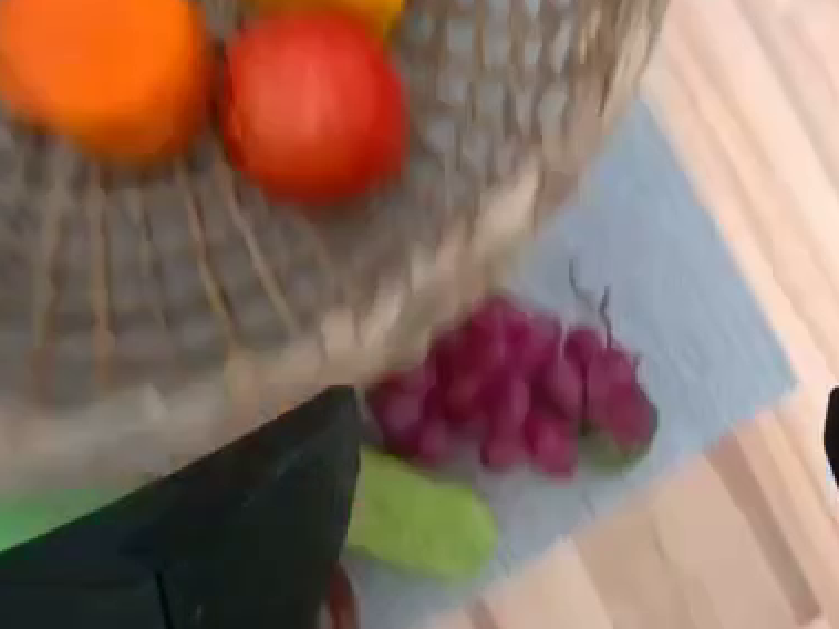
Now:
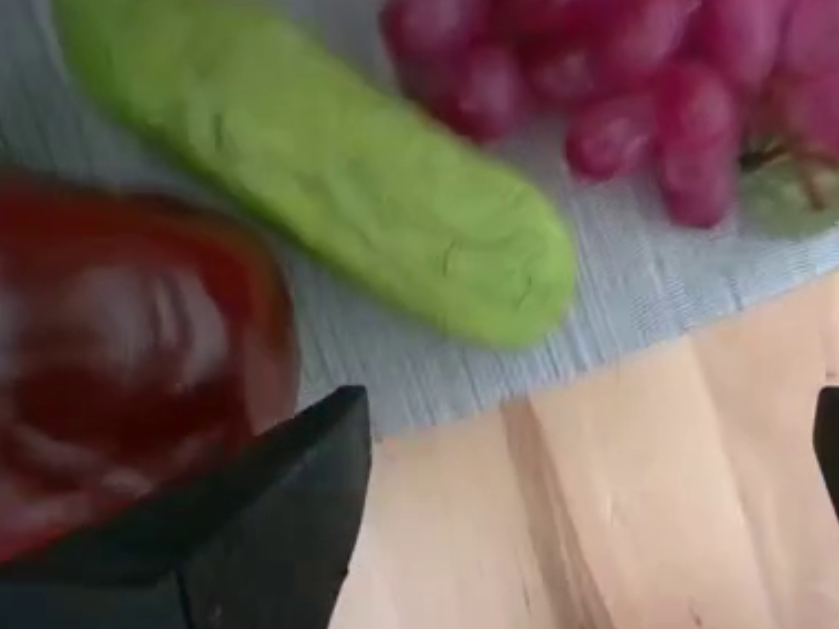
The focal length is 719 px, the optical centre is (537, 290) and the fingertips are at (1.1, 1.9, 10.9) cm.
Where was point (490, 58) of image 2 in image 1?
[434, 426]
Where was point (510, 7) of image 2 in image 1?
[442, 402]
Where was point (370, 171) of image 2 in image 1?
[385, 505]
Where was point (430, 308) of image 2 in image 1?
[423, 571]
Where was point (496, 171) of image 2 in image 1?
[446, 492]
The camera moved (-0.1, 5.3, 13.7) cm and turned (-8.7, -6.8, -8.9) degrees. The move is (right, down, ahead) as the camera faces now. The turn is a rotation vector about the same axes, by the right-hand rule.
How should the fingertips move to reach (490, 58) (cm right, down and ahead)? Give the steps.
In image 1: (434, 426)
Lens distortion: small
With the camera's turn undone = (434, 426) rotated by (8.7, 6.8, 8.9) degrees = (510, 304)
Shift in y = 304 - 58 = 246 px
Pixels from centre = 304 - 290 = 14 px
Depth = (focal length · move down - pixels from centre · move ahead) / shift = (719 · 5.3 - 14 · 13.7) / 246 = (3810.7 - 191.8) / 246 = 3618.9 / 246 = 14.7 cm
Right of the camera = (x - centre x) · depth / focal length = (490 - 537) · 14.7 / 719 = -1.0 cm
Down from the camera = (y - centre y) · depth / focal length = (58 - 290) · 14.7 / 719 = -4.7 cm
Offset = (right, down, depth) - fingertips = (-1.0, -4.7, 14.7) - (1.1, 1.9, 10.9) = (-2.1, -6.6, 3.8) cm
Is that point where the fingertips would close? no
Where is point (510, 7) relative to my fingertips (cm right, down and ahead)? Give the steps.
In image 1: (442, 402)
Lens distortion: small
With the camera's turn undone = (442, 402) rotated by (8.7, 6.8, 8.9) degrees = (521, 283)
Shift in y = 283 - 7 = 276 px
Pixels from centre = 283 - 290 = -7 px
Depth = (focal length · move down - pixels from centre · move ahead) / shift = (719 · 5.3 - (-7) · 13.7) / 276 = (3810.7 - (-95.9)) / 276 = 3906.6 / 276 = 14.2 cm
Right of the camera = (x - centre x) · depth / focal length = (510 - 537) · 14.2 / 719 = -0.5 cm
Down from the camera = (y - centre y) · depth / focal length = (7 - 290) · 14.2 / 719 = -5.6 cm
Offset = (right, down, depth) - fingertips = (-0.5, -5.6, 14.2) - (1.1, 1.9, 10.9) = (-1.6, -7.5, 3.3) cm
Is that point where the fingertips would close? no
